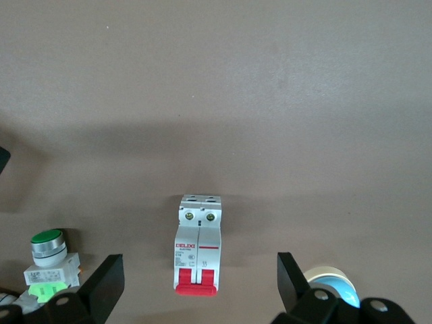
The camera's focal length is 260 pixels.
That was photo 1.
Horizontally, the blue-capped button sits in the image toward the right.
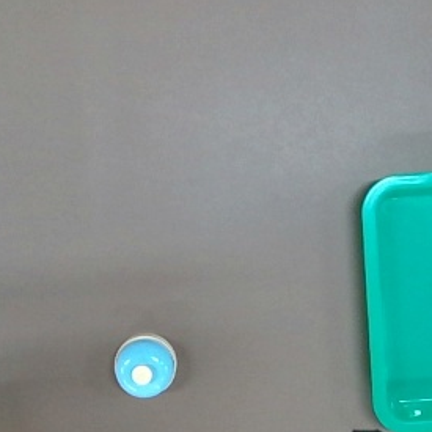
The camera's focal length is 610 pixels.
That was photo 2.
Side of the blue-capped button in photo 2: left.
